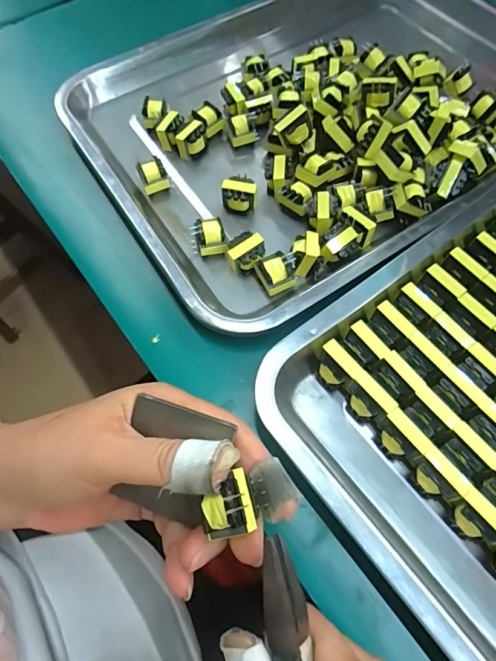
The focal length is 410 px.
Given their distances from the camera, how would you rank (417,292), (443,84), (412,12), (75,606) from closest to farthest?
1. (417,292)
2. (75,606)
3. (443,84)
4. (412,12)

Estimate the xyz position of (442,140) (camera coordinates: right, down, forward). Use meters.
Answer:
(0.135, -0.132, 0.286)

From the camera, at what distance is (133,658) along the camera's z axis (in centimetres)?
25.5

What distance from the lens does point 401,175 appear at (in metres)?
0.27

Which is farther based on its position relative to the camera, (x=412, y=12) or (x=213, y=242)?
(x=412, y=12)

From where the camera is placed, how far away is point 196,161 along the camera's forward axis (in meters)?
0.33

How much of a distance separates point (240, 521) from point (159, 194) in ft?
0.80

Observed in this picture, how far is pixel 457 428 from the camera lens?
0.21 m

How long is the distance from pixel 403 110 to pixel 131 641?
39.5 centimetres

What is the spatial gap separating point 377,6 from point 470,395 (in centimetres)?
42.3

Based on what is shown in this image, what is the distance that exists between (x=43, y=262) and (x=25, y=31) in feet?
2.71

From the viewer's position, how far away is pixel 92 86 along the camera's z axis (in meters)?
0.35

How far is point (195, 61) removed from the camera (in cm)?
37.5

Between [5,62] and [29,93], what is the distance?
0.145ft

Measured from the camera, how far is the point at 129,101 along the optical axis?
0.36 meters

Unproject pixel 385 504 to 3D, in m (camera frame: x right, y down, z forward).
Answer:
(0.070, 0.088, 0.209)

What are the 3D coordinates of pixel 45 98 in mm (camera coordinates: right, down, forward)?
(-194, -223, 395)

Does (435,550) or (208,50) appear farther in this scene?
(208,50)

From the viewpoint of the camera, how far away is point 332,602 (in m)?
0.19

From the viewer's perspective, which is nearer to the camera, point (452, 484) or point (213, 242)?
point (452, 484)

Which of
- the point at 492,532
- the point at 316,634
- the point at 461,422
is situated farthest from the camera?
the point at 461,422

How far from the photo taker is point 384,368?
22.0cm

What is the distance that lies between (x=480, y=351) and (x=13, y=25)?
52.4 cm
